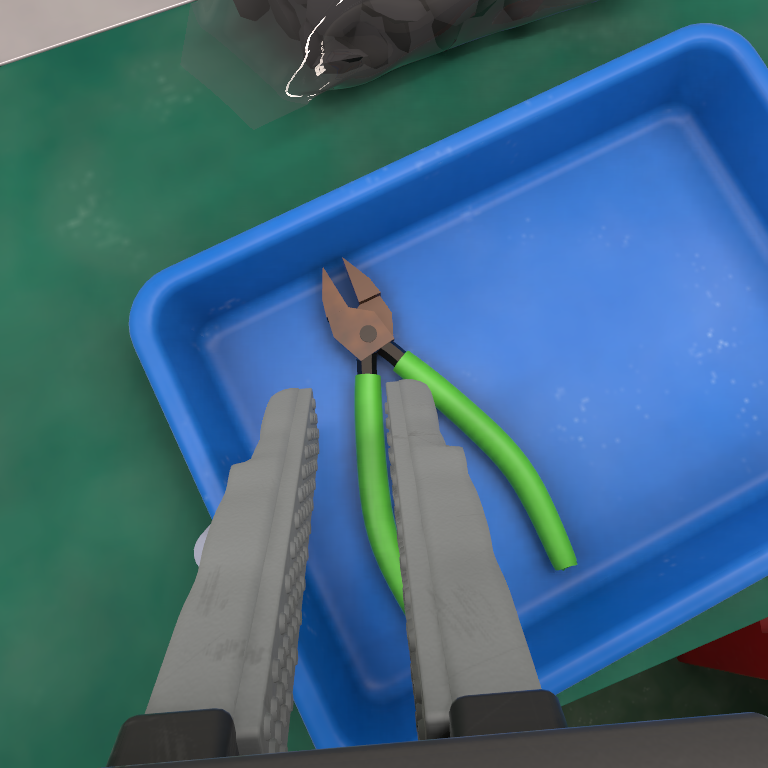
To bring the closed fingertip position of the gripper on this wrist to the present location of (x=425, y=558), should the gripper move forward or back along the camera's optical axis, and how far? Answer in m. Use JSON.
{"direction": "back", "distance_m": 0.069}

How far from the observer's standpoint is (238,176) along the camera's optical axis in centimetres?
22.9

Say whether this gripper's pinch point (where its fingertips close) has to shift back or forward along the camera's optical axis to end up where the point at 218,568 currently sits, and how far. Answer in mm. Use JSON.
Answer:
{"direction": "back", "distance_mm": 69}

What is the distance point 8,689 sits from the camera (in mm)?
198

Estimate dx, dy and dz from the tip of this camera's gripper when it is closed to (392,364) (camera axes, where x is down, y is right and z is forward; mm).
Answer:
(-14, 11, 42)

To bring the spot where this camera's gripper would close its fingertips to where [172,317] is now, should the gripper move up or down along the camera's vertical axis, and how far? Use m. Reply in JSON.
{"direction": "up", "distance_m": 0.028}

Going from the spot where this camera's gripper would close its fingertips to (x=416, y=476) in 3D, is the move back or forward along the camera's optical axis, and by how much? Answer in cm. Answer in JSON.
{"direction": "back", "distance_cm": 4.8}

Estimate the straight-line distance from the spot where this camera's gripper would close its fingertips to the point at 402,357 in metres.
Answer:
0.044

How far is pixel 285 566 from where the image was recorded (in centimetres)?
10.0

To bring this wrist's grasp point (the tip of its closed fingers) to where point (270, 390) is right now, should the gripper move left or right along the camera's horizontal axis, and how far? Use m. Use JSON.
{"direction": "left", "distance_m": 0.029}

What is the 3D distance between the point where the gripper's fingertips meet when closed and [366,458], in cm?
3.6

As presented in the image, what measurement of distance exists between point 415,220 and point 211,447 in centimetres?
10.2

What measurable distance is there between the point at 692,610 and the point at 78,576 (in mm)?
184

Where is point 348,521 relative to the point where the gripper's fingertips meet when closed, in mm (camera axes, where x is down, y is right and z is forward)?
(36, -3, 37)

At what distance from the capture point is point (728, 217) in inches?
8.85

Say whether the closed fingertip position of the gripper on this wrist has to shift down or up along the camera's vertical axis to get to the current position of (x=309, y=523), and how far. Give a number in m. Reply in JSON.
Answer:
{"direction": "down", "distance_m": 0.021}

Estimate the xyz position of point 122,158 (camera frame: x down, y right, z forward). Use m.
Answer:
(-0.081, -0.094, 0.230)

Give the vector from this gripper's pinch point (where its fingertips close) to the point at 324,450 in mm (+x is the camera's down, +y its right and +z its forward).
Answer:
(14, -11, 41)

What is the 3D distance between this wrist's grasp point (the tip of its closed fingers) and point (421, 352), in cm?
5.5

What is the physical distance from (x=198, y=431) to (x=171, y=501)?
38 mm
